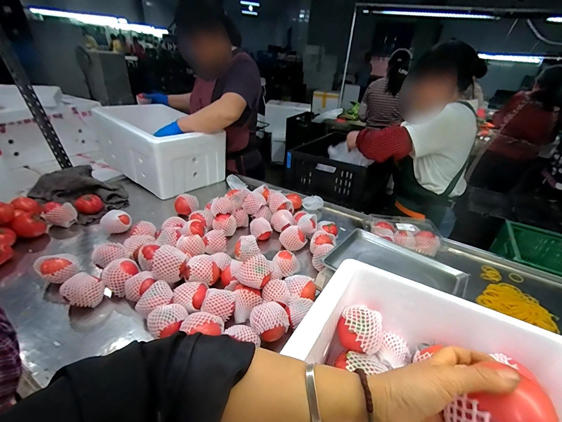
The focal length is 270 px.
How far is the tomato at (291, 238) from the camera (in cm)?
92.7
